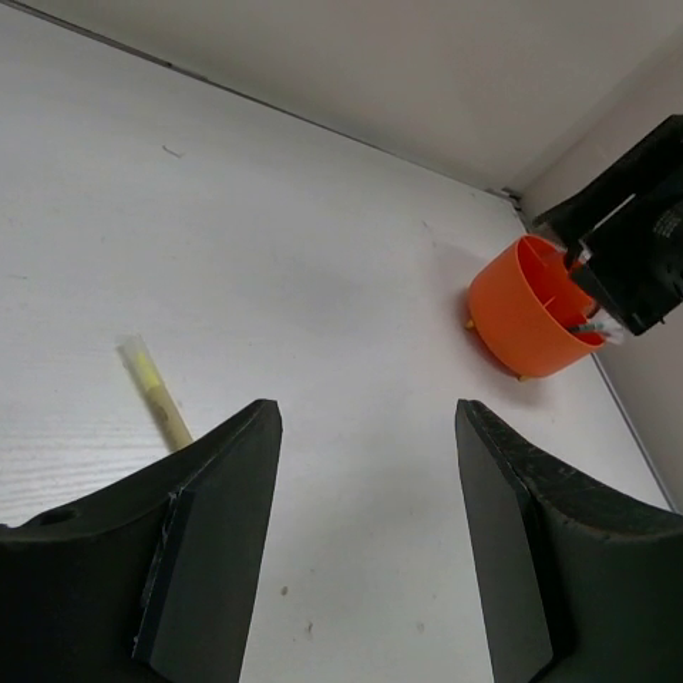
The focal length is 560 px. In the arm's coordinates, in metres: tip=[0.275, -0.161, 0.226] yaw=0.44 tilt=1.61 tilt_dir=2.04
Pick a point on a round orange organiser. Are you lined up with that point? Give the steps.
Round orange organiser: pixel (524, 302)
Where the gripper would land if lowered vertically: (121, 611)
Gap right in the picture ~ 0.276 m
Gap up in the picture ~ 0.322 m
Picture right, in the arm's axes = (cos(yaw), sin(yaw)) = (cos(0.44), sin(0.44)) = (0.905, 0.426)
Picture up, in the arm's axes = (-sin(yaw), cos(yaw)) = (-0.426, 0.905)
Move = gap right * picture right + gap up * picture up = 0.276 * (0.905, 0.426) + 0.322 * (-0.426, 0.905) = (0.113, 0.409) m
New position = tip + move = (0.275, -0.161) + (0.113, 0.409) = (0.388, 0.248) m
Length of the move = sqrt(0.113**2 + 0.409**2) = 0.424 m
Lined up (within 0.02 m)? 0.424 >= 0.02, so no
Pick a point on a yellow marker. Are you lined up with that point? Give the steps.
Yellow marker: pixel (133, 349)
Where the gripper would land if lowered vertically: (121, 611)
Gap right in the picture ~ -0.040 m (measured in the arm's xy plane; from this camera angle, the point appears right of the landing spot)
Gap up in the picture ~ 0.154 m
Picture right, in the arm's axes = (cos(yaw), sin(yaw)) = (cos(0.44), sin(0.44)) = (0.905, 0.426)
Picture up, in the arm's axes = (-sin(yaw), cos(yaw)) = (-0.426, 0.905)
Move = gap right * picture right + gap up * picture up = -0.040 * (0.905, 0.426) + 0.154 * (-0.426, 0.905) = (-0.102, 0.122) m
New position = tip + move = (0.275, -0.161) + (-0.102, 0.122) = (0.173, -0.039) m
Length of the move = sqrt((-0.102)**2 + 0.122**2) = 0.159 m
Lined up (within 0.02 m)? 0.159 >= 0.02, so no
